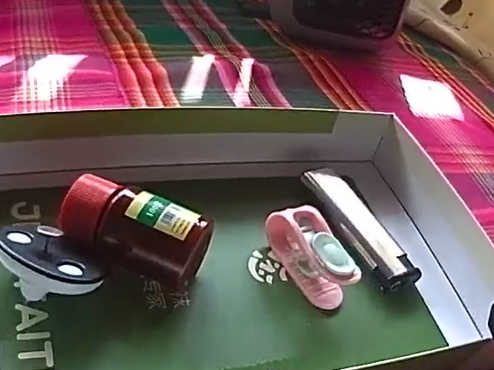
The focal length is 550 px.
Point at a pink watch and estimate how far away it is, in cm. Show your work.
Pixel: (306, 259)
Endpoints: (280, 210), (343, 300)
Apparent size = sqrt((343 - 280)^2 + (300 - 210)^2) = 110 px
True size ≈ 4.8 cm
Distance from the camera = focal length * true size / apparent size = 550 * 4.8 / 110 = 24.0 cm
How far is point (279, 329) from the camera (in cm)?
21.7
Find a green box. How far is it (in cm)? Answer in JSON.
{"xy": [454, 287], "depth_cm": 24.5}
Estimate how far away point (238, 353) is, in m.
0.21
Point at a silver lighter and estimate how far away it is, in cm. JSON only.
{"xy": [359, 230], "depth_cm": 24.8}
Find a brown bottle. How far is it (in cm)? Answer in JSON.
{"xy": [141, 225], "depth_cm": 20.6}
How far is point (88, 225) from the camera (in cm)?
21.1
